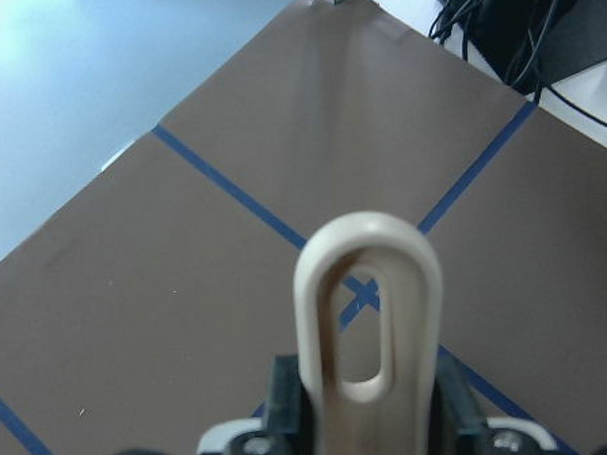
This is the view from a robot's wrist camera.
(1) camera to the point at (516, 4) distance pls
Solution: 626 mm
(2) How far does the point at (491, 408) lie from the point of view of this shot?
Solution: 442 mm
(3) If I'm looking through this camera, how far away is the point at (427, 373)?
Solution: 141 mm
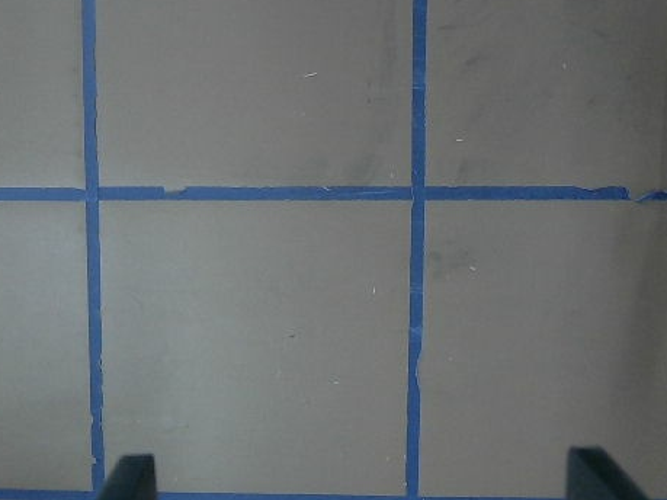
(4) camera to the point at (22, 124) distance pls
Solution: 494 mm
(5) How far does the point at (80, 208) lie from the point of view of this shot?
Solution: 502 mm
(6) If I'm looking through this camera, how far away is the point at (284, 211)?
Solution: 503 mm
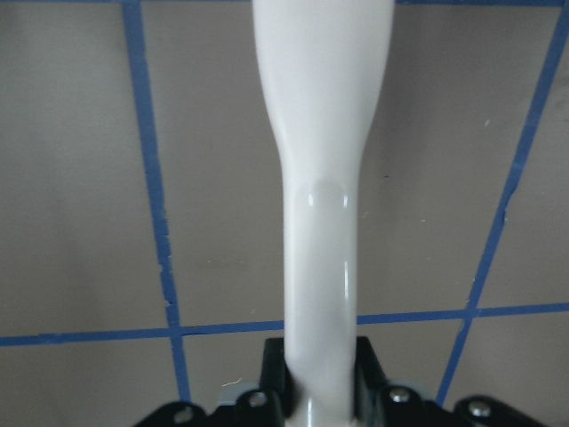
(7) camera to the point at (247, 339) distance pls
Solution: 340 mm
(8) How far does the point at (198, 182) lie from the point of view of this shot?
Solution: 267 mm
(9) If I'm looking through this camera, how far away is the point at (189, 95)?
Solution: 239 mm
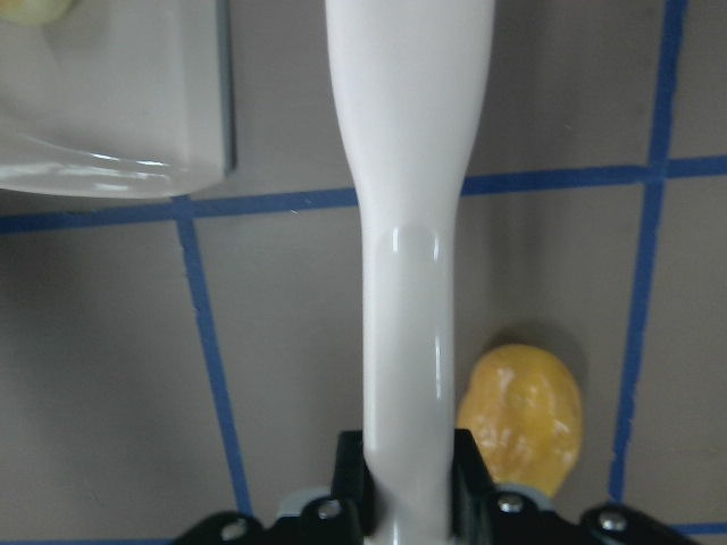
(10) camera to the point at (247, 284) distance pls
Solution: 292 mm
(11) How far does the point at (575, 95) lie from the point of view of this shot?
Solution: 247 mm
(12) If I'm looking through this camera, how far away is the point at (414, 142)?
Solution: 128 mm
